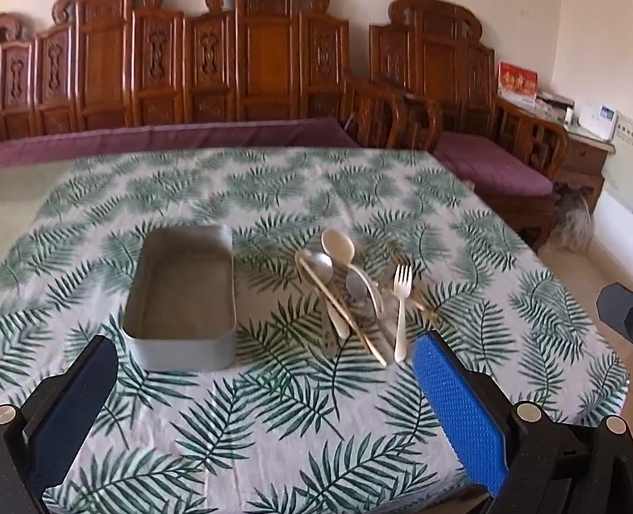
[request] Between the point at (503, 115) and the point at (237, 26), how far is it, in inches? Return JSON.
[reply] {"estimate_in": 51.4}
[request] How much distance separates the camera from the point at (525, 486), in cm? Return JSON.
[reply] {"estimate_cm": 5.3}
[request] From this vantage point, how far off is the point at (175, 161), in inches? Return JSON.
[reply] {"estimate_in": 30.8}
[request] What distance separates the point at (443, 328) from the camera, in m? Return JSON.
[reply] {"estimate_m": 0.458}
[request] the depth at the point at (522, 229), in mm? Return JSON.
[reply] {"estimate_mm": 1294}
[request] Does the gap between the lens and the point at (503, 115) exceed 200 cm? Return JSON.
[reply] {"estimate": false}
